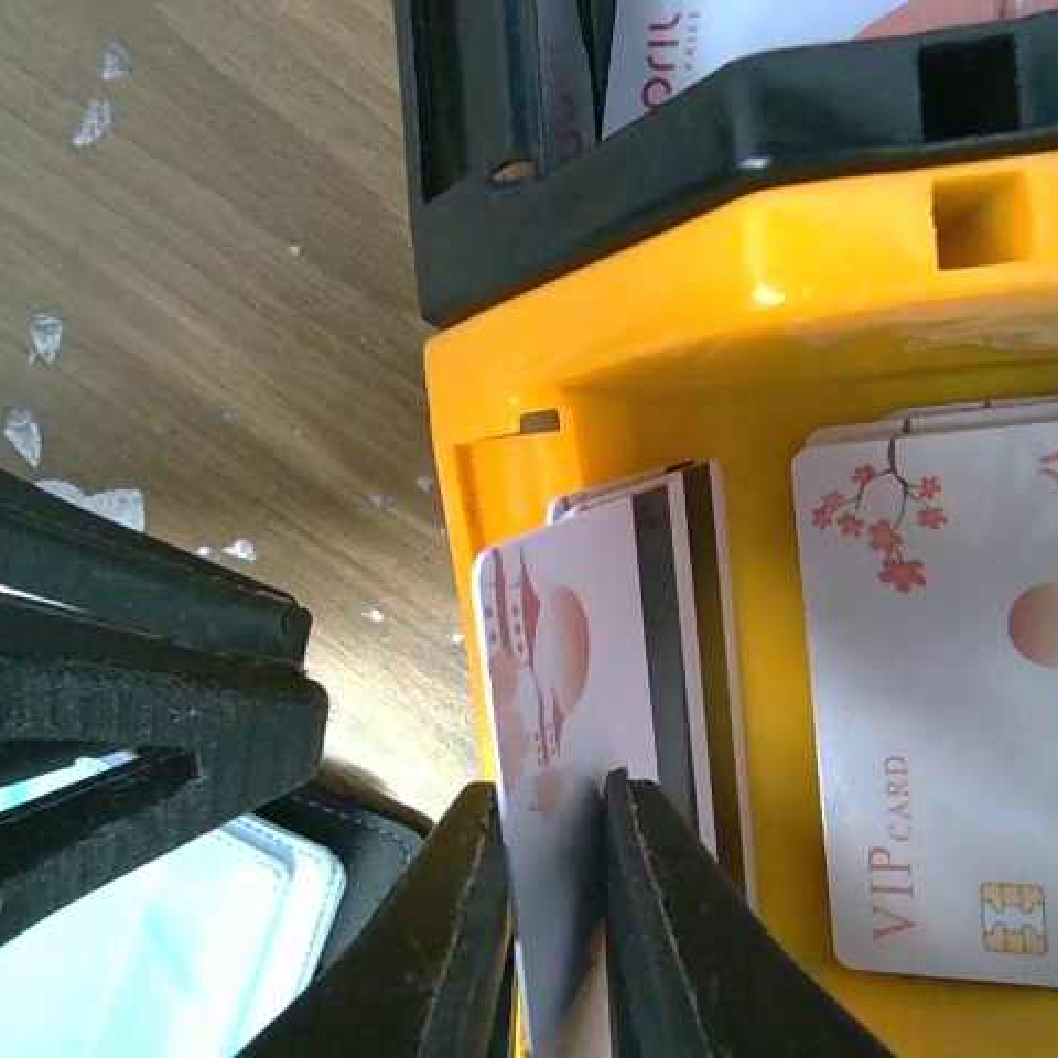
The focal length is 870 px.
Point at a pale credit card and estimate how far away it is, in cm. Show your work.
Location: (1012, 585)
Endpoints: (998, 431), (1038, 983)
Span in the image = sqrt((1038 - 998)^2 + (983 - 431)^2) = 553 px
Actual span: about 8.3 cm
Depth = focal length * actual span / span in the image = 870 * 8.3 / 553 = 13.1 cm
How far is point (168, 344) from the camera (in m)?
0.155
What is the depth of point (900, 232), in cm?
6.4
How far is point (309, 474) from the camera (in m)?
0.154
